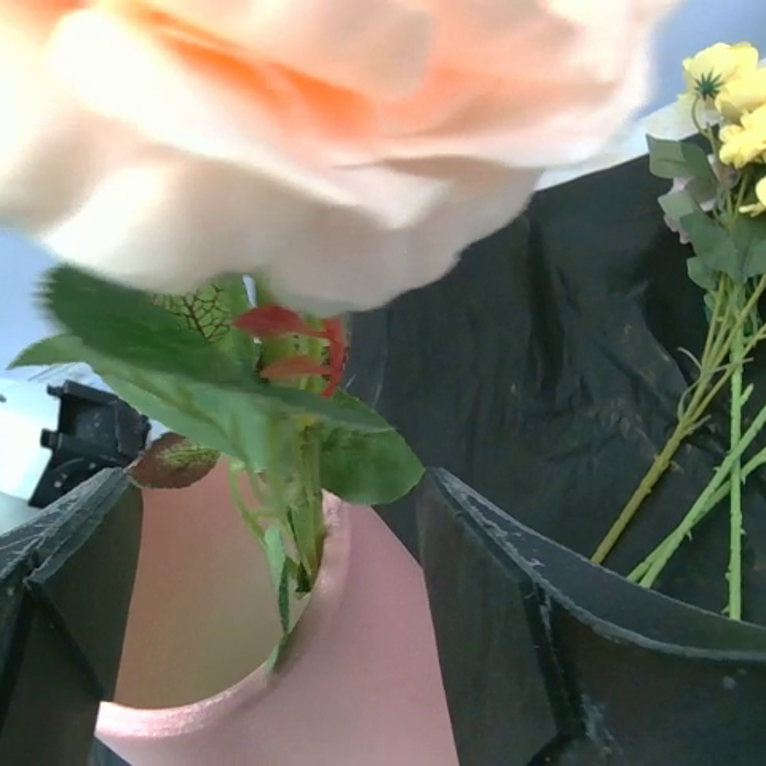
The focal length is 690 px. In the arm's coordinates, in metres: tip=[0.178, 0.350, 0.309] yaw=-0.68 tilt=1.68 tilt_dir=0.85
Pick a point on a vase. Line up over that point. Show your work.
Vase: at (209, 709)
Going straight down, the gripper lands at: (306, 533)
Offset right in the image ≈ -0.024 m
Offset up in the image ≈ -0.035 m
Image right, in the arm's axes = (cos(yaw), sin(yaw)) = (cos(-0.68), sin(-0.68)) = (0.778, -0.629)
Image up, in the arm's axes = (-sin(yaw), cos(yaw)) = (0.629, 0.778)
Move = offset right × image right + offset up × image up = -0.024 × (0.778, -0.629) + (-0.035) × (0.629, 0.778) = (-0.041, -0.012) m
Goal = tip + move = (0.178, 0.350) + (-0.041, -0.012) = (0.137, 0.338) m
Length of the move = √((-0.041)² + (-0.012)²) = 0.043 m
Lined up before moving (within 0.02 m)? 0.043 ≥ 0.02, so no
